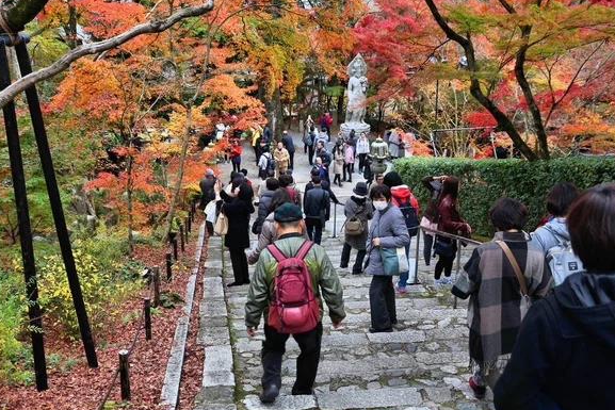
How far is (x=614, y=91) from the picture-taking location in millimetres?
13258

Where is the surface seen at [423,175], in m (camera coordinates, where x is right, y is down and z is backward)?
(3.13, -0.80, -14.12)

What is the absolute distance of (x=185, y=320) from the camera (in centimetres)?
657

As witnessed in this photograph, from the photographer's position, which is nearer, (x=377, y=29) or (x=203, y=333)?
(x=203, y=333)

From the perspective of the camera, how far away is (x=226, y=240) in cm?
829

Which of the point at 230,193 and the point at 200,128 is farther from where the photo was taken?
the point at 200,128

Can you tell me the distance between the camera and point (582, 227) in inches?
67.3

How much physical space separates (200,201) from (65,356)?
1169cm

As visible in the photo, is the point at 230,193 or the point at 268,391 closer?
the point at 268,391

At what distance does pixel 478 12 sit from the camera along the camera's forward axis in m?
9.51

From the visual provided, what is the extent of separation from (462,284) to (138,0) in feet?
57.5

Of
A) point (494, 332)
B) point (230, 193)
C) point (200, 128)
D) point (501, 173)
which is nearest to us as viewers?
point (494, 332)

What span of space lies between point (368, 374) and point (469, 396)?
3.14 ft

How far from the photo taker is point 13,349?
4.35 meters

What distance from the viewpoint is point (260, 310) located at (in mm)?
4153

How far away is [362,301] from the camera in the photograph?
24.4ft

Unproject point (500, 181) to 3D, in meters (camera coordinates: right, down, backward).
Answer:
(4.19, -0.51, -11.35)

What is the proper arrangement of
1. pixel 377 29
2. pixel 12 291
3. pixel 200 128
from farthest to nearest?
pixel 377 29 → pixel 200 128 → pixel 12 291

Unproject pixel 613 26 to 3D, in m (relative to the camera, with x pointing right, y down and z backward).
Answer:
(4.50, -2.63, -7.68)

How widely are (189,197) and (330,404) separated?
44.4 feet

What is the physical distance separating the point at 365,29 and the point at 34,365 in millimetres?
21358

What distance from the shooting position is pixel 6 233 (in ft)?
28.3

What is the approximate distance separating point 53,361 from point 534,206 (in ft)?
28.8
